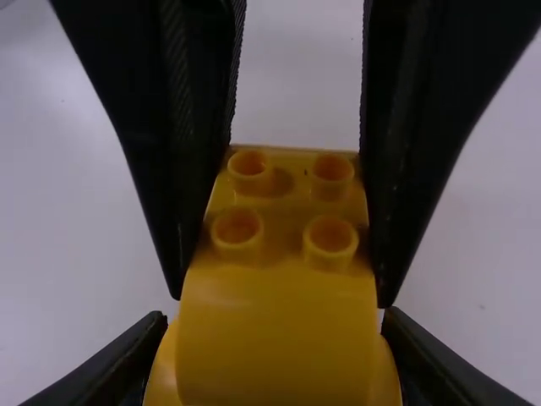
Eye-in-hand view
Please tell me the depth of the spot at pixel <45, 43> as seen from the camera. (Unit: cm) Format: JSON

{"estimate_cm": 23.8}

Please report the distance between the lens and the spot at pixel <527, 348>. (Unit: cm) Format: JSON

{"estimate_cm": 10.5}

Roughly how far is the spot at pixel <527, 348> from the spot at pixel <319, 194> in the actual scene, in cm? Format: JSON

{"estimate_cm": 9.5}

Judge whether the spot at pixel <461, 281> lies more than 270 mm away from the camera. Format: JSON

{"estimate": false}

